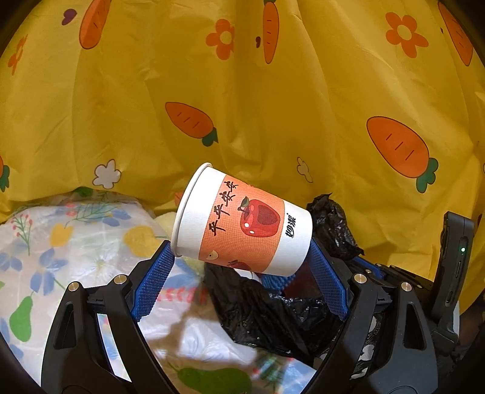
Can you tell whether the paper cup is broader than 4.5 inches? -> no
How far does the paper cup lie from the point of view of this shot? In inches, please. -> 3.9 inches
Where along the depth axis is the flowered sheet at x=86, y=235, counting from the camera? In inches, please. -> 9.6 inches
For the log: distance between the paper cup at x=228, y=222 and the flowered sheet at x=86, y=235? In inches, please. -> 12.3 inches
